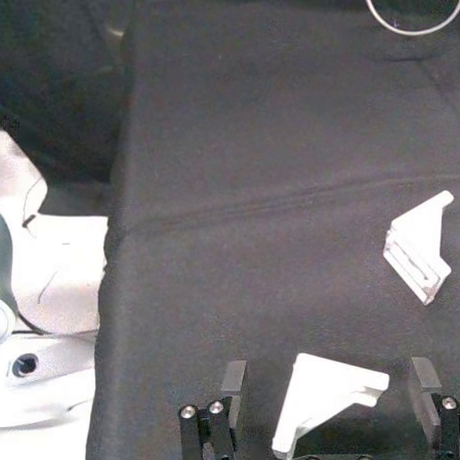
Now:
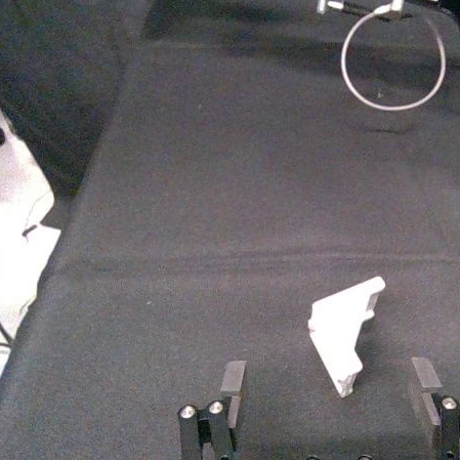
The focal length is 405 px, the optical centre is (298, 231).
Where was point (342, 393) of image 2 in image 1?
[426, 301]
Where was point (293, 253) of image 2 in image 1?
[349, 185]
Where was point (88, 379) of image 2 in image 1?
[188, 322]
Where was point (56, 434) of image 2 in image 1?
[174, 372]
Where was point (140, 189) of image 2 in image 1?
[185, 143]
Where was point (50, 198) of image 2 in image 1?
[42, 186]
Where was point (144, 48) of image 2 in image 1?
[147, 4]
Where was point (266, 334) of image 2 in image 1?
[343, 260]
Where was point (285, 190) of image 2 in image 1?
[326, 127]
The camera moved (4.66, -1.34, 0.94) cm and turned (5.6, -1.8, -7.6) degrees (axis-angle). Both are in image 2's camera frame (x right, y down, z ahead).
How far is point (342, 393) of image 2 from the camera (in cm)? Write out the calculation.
In image 1: (426, 301)
Lens distortion: small
Corrected for the turn = (426, 301) rotated by (-5.6, 1.8, 7.6) degrees = (430, 361)
Disparity in x = 430 - 342 = 88 px
Pixels from centre = 430 - 298 = 132 px
Depth = (focal length · move right - pixels from centre · move ahead) / disparity = (405 · 4.66 - 132 · 0.94) / 88 = (1887.3 - 124.08) / 88 = 1763.22 / 88 = 20.0 cm
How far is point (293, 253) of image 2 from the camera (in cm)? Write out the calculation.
In image 1: (349, 185)
Lens distortion: small
Corrected for the turn = (349, 185) rotated by (-5.6, 1.8, 7.6) degrees = (365, 233)
Disparity in x = 365 - 293 = 72 px
Pixels from centre = 365 - 298 = 67 px
Depth = (focal length · move right - pixels from centre · move ahead) / disparity = (405 · 4.66 - 67 · 0.94) / 72 = (1887.3 - 62.98) / 72 = 1824.32 / 72 = 25.3 cm
